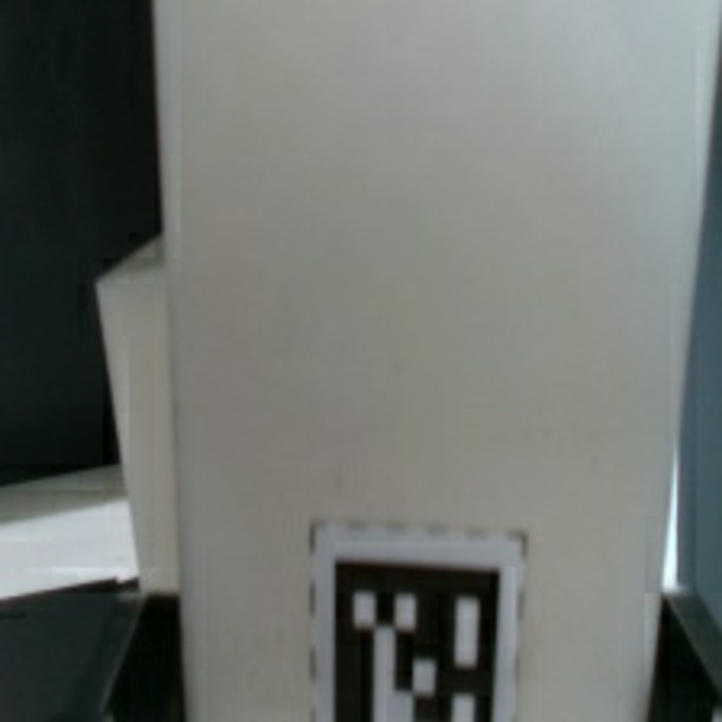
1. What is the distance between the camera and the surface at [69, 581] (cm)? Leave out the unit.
24.2
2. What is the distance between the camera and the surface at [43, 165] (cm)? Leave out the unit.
23.4
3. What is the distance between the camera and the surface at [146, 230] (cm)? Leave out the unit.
23.7
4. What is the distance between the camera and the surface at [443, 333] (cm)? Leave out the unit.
6.8
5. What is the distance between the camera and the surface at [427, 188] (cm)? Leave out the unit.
6.5
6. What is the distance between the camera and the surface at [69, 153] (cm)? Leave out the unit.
23.3
